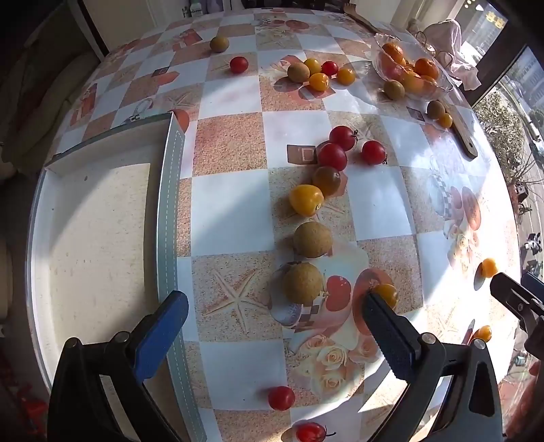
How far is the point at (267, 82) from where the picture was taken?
19.0 cm
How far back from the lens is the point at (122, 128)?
14.0 cm
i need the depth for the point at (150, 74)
20.0 cm
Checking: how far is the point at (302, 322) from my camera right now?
14.2 cm
